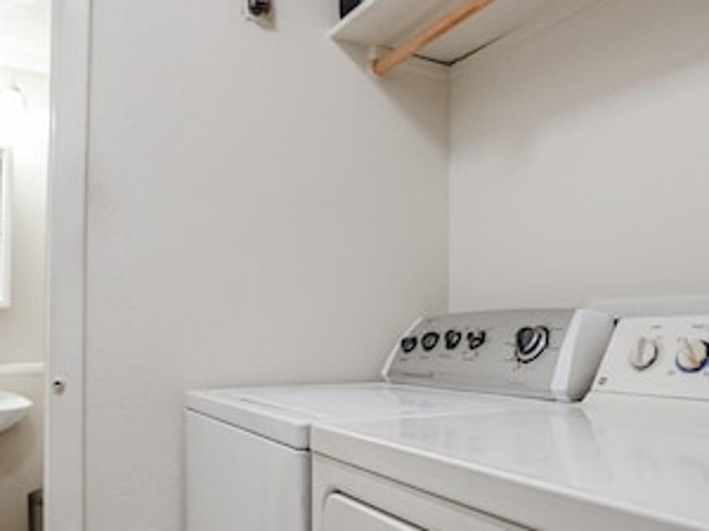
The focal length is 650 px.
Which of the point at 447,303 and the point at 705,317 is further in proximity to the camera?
the point at 447,303

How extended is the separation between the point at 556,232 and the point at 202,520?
1.03 m

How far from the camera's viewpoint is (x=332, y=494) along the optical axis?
836mm

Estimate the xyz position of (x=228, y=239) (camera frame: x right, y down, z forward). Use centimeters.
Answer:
(-29, -5, 163)

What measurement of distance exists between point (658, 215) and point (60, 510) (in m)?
1.39

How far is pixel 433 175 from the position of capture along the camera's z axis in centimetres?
193

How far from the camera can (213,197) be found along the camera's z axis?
64.3 inches

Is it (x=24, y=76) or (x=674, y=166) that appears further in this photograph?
(x=24, y=76)

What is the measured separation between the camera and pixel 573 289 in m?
1.48

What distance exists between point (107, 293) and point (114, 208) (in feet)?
0.61

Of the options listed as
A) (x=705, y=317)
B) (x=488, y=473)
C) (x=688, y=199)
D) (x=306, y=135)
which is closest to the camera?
(x=488, y=473)

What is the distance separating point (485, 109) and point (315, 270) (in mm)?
643

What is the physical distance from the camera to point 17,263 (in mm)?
2964

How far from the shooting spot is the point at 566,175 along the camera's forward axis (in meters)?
1.54

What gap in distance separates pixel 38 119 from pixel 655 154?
2631 millimetres

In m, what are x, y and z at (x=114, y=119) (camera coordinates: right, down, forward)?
(-0.51, -0.30, 1.56)

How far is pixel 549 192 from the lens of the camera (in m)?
1.58

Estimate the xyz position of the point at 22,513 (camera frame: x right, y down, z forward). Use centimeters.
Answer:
(-135, 104, 276)

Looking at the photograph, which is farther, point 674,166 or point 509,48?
point 509,48

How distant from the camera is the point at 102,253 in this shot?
4.95ft

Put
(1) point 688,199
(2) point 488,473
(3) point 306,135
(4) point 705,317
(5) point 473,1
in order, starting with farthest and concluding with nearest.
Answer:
(3) point 306,135 → (5) point 473,1 → (1) point 688,199 → (4) point 705,317 → (2) point 488,473

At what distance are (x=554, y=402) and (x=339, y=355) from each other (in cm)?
71

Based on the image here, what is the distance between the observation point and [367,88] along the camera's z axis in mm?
1859
